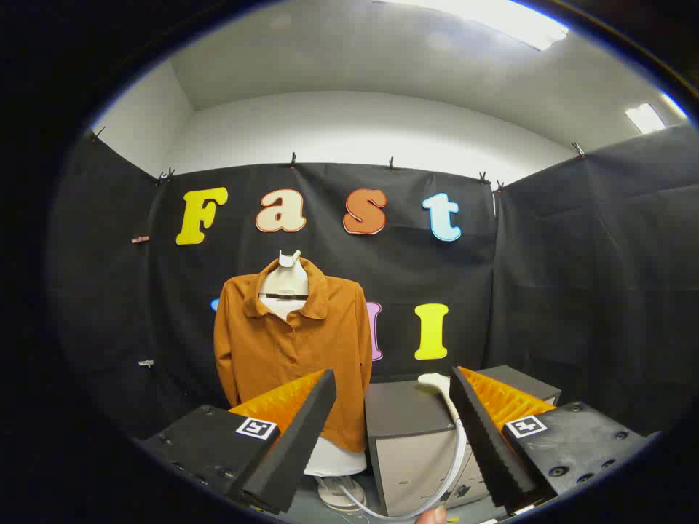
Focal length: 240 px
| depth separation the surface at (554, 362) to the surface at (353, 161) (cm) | 56.7 |
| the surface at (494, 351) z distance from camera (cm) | 90.8 |
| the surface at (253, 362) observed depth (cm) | 52.8 |
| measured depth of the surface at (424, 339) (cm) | 96.5 |
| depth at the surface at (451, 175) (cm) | 116.8 |
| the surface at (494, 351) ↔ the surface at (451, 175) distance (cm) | 109.8 |
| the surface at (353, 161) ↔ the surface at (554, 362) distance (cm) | 144.1 |
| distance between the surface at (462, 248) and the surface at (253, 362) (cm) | 102.6 |
